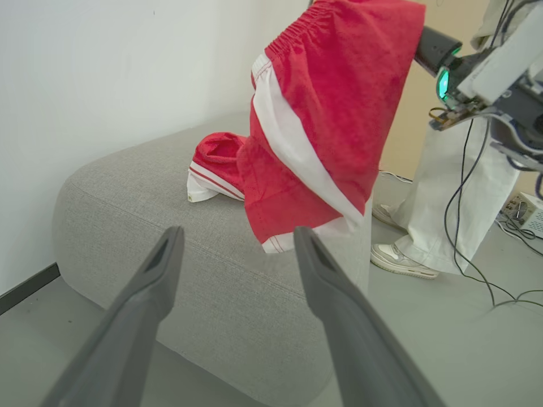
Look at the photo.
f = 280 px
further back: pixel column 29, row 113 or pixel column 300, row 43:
pixel column 29, row 113
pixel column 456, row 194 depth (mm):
836
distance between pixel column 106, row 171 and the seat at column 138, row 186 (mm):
73
